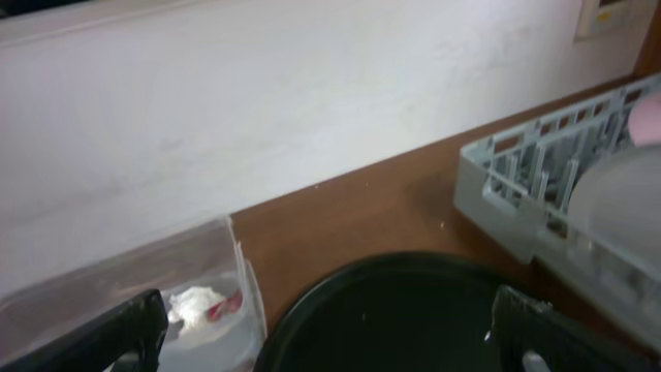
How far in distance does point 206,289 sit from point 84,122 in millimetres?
317

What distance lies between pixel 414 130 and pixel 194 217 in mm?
487

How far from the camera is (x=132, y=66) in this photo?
0.495 meters

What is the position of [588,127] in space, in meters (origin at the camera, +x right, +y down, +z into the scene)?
(0.452, -0.105, 0.585)

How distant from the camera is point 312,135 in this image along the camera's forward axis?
2.131 ft

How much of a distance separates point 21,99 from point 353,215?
527 mm

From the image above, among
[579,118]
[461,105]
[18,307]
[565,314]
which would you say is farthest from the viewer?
[461,105]

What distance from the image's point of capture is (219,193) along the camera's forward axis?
0.644m

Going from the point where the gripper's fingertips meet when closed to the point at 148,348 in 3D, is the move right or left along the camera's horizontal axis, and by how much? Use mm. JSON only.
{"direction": "left", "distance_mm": 47}

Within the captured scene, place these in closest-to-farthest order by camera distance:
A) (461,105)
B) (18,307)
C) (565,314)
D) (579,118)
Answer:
(565,314), (18,307), (579,118), (461,105)

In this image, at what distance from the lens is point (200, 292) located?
50.6 cm

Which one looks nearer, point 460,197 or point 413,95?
point 460,197

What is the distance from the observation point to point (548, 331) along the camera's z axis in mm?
72

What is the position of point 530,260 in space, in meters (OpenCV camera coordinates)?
(0.268, 0.099, 0.449)

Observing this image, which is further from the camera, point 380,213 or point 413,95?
point 413,95

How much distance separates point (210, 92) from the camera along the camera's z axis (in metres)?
0.548

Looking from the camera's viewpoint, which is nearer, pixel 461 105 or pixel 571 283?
pixel 571 283

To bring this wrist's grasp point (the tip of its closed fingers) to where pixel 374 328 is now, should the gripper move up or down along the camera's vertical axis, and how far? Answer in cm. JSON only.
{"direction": "down", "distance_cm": 14.2}

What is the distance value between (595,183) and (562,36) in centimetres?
50.0

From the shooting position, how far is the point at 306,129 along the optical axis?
2.094 feet

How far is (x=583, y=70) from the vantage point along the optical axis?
805mm

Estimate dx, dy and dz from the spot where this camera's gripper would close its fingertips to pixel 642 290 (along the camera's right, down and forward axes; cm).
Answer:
(30.6, 6.8, 23.0)

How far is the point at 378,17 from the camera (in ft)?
1.900

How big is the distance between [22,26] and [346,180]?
1.781 ft

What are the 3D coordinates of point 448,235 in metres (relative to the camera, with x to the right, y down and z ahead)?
(0.184, 0.075, 0.525)

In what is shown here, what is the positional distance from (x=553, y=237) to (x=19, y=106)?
74.0 cm

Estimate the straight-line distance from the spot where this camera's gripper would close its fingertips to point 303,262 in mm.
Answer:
448
